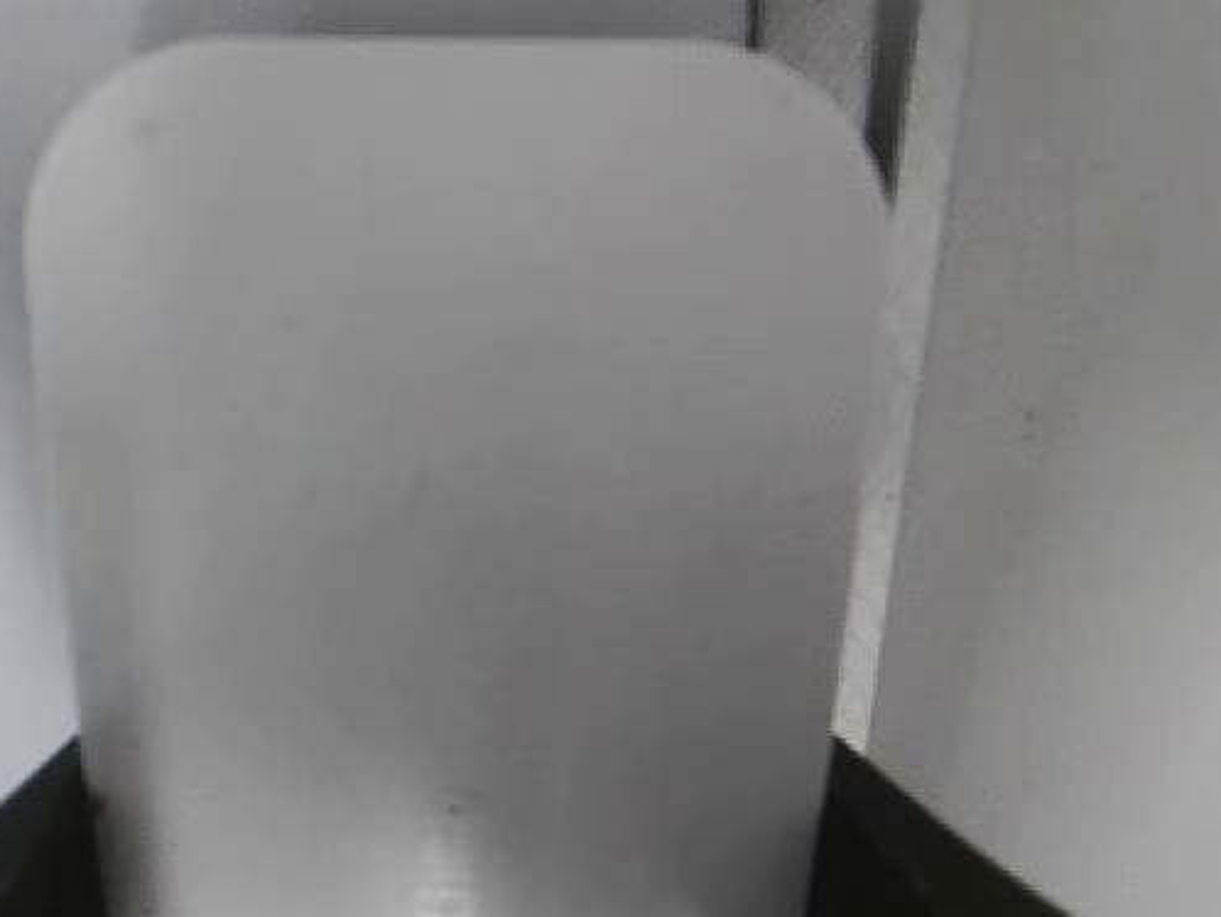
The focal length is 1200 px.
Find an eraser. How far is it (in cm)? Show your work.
Location: (454, 565)
Endpoints: (72, 606), (842, 606)
Size in pixels = 842 - 72 = 770 px
Real size ~ 6.1 cm
Depth = focal length * real size / size in pixels = 1200 * 6.1 / 770 = 9.5 cm
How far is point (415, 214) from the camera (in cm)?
8.5
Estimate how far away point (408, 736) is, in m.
0.097
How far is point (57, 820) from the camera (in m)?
0.096
